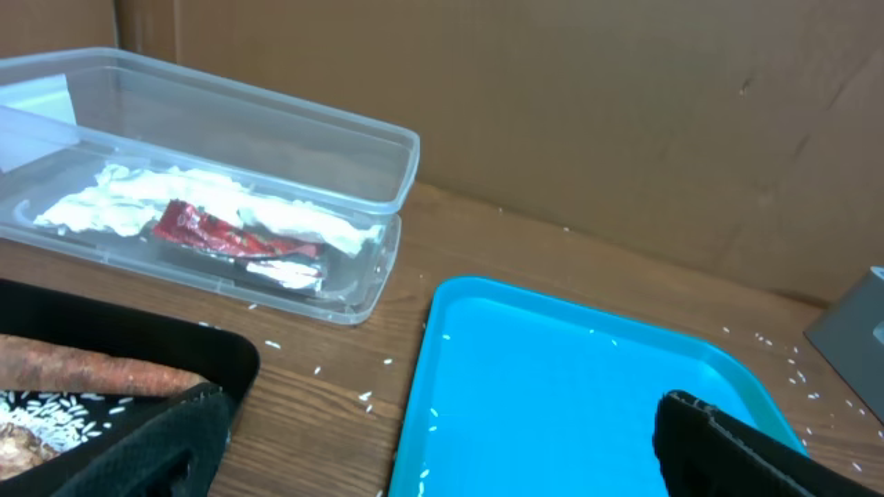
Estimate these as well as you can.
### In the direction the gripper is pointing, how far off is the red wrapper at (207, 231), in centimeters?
23.7

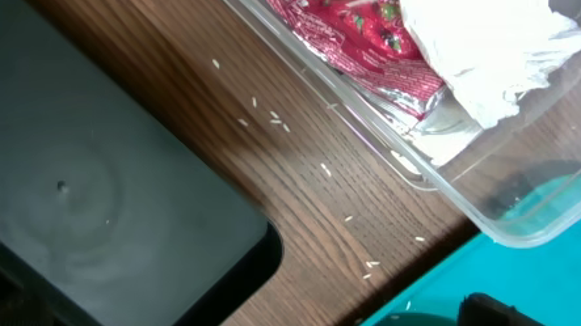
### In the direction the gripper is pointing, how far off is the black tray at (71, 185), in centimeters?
18.4

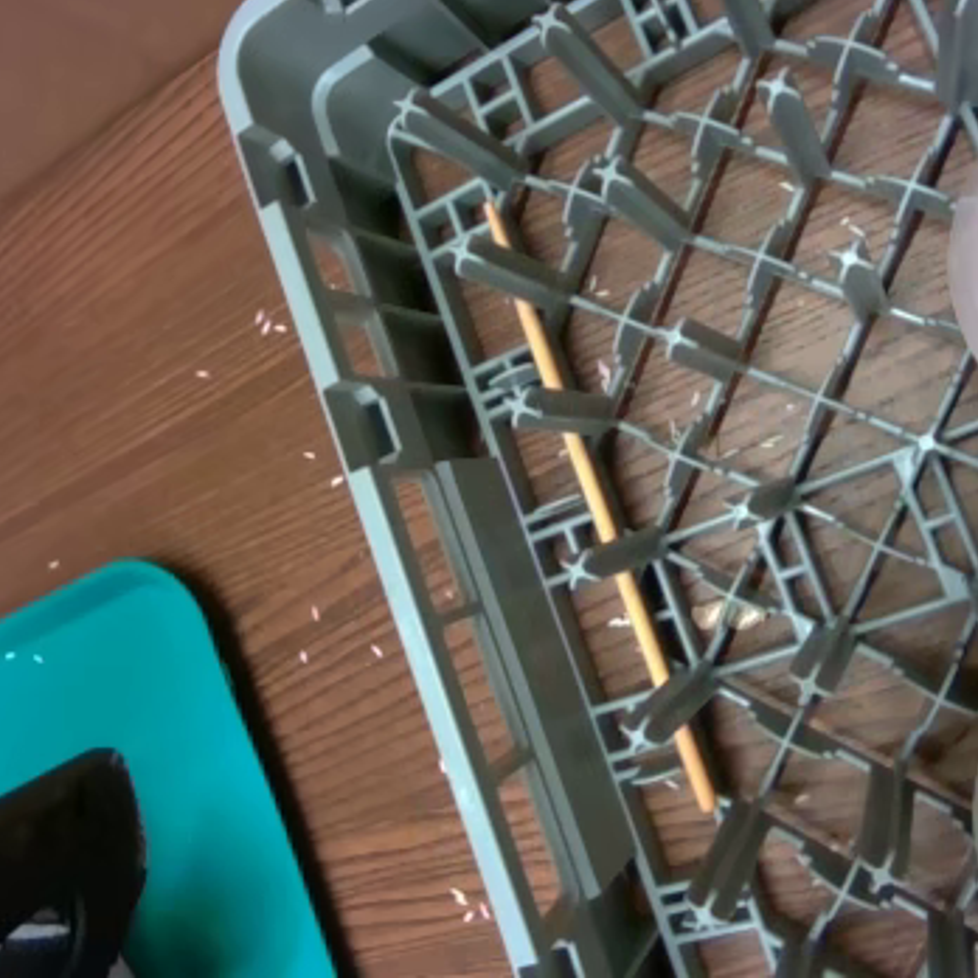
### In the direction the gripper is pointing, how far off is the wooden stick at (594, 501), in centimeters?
22.8

